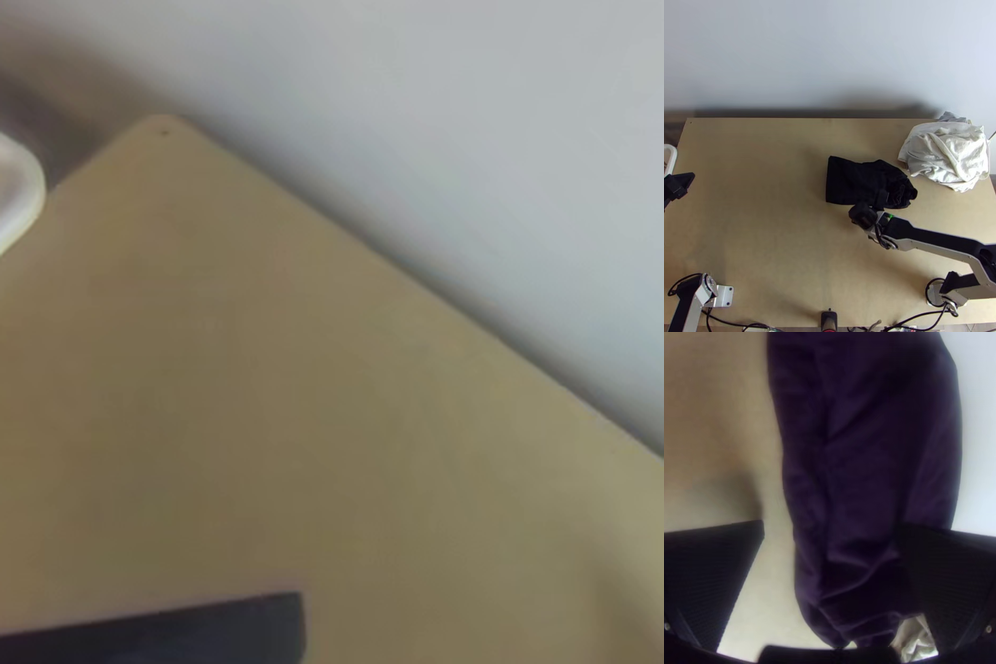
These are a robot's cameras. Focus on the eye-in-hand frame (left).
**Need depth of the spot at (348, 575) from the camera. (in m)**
0.433 metres

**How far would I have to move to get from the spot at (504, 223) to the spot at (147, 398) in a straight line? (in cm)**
40.3 centimetres

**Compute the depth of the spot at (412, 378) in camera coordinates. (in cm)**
56.0 centimetres

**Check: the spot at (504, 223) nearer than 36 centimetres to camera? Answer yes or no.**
no

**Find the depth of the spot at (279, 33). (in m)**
0.669 metres

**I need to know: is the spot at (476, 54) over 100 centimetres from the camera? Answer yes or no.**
no

